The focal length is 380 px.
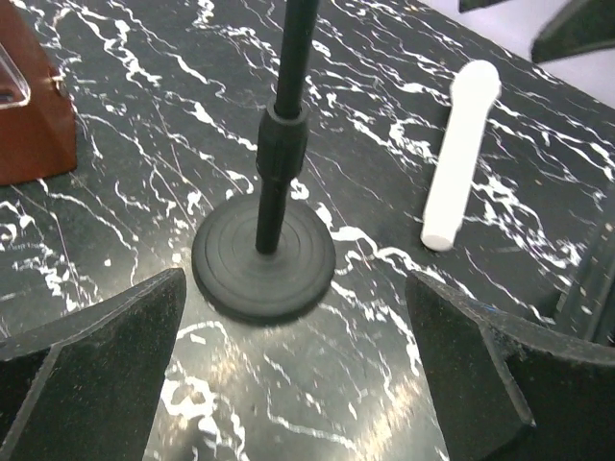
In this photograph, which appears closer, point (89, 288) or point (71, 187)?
point (89, 288)

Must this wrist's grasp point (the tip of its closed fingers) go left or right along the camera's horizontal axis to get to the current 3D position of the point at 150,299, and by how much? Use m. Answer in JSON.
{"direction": "left", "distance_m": 0.044}

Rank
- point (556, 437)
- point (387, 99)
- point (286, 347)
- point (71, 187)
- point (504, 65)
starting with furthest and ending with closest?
point (504, 65) → point (387, 99) → point (71, 187) → point (286, 347) → point (556, 437)

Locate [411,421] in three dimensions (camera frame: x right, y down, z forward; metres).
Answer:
(0.074, 0.125, 0.250)

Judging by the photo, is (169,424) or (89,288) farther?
(89,288)

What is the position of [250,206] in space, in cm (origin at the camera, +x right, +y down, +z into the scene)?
(-4.0, -2.2, 30.4)

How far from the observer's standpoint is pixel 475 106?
0.375m

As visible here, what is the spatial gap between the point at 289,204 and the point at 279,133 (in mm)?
150

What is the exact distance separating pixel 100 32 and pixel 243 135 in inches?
8.31

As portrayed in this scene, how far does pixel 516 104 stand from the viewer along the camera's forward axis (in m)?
0.446

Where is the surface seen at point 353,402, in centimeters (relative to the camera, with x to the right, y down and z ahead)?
(3.5, 11.3, 25.0)

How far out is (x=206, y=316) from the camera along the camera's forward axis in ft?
0.871

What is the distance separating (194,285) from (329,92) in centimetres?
25.5

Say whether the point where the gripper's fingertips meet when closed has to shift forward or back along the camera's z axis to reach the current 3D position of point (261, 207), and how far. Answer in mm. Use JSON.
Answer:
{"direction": "forward", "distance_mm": 78}

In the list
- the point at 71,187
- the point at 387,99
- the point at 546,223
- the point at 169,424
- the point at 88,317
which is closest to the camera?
the point at 88,317

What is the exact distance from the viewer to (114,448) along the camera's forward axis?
93mm

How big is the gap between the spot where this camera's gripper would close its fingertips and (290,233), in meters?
0.146

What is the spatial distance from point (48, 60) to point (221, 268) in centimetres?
23.6

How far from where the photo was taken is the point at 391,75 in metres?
0.437

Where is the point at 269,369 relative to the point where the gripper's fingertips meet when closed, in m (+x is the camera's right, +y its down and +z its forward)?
(-0.019, 0.073, 0.104)

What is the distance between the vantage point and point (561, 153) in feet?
1.352

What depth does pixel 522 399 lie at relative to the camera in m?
0.074

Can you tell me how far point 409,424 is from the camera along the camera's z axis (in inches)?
9.80

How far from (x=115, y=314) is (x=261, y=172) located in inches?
4.48

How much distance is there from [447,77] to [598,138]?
189 millimetres

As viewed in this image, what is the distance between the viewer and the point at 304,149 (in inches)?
7.26

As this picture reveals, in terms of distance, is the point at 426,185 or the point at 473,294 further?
the point at 426,185
